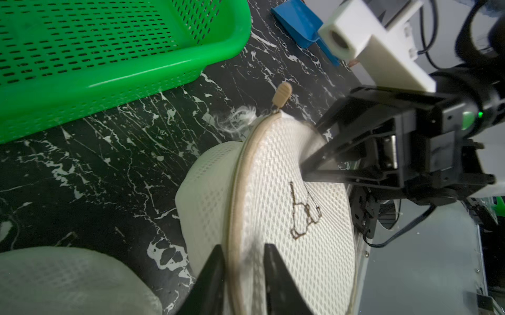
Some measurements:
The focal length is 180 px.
Where along the depth axis is the bag at (x=287, y=204), counting from the camera?
Approx. 12.3 cm.
Is the bag at (x=287, y=204) positioned to the left or right of the gripper in this frame?
Right.
